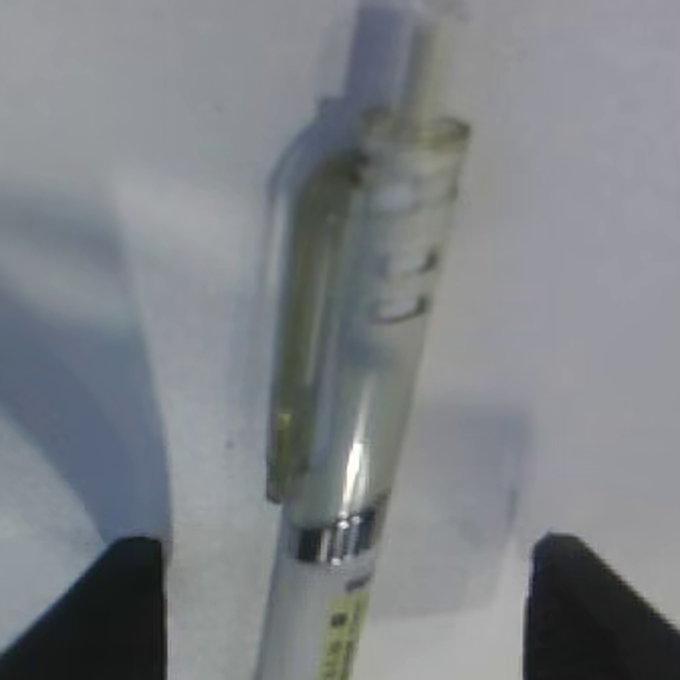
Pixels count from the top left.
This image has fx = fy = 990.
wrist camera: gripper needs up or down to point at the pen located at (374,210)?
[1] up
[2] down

1

